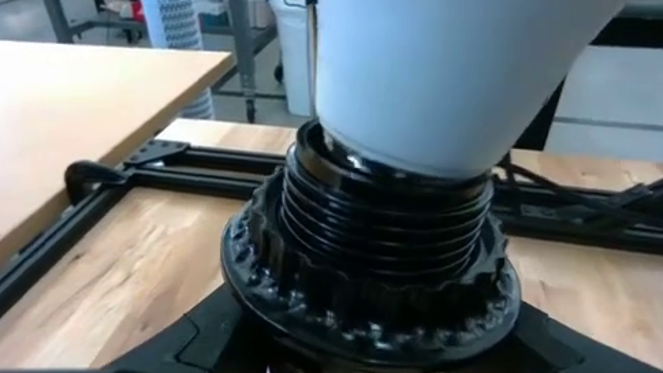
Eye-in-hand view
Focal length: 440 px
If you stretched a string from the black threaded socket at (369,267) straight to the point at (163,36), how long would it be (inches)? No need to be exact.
62 in
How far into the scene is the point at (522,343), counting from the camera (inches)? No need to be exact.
3 in
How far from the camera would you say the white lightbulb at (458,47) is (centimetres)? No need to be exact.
5 cm
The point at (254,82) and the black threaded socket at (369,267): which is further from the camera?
the point at (254,82)
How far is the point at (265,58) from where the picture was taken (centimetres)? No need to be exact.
293 cm
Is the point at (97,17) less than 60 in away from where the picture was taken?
no
